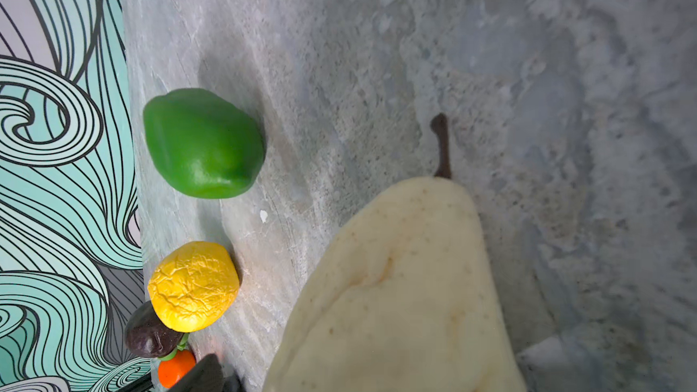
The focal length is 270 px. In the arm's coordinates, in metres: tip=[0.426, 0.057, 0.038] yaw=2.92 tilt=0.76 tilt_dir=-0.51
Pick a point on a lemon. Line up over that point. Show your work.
Lemon: pixel (194, 280)
Spot straight below the gripper: (340, 368)
Error right in the image ≈ -0.130 m
Error up in the image ≈ -0.014 m, ignoring height (the point only appears above the landing spot because of the viewpoint)
Image right, in the arm's axes = (cos(yaw), sin(yaw)) = (cos(2.92), sin(2.92)) = (-0.976, 0.220)
Image up, in the arm's axes = (-sin(yaw), cos(yaw)) = (-0.220, -0.976)
Move = error right · image right + error up · image up = -0.130 · (-0.976, 0.220) + (-0.014) · (-0.220, -0.976) = (0.130, -0.015) m
Target = tip + move = (0.426, 0.057) + (0.130, -0.015) = (0.556, 0.042) m
Length of the move = √(0.130² + (-0.015)²) = 0.131 m
Already lined up (within 0.02 m)? 0.131 ≥ 0.02, so no
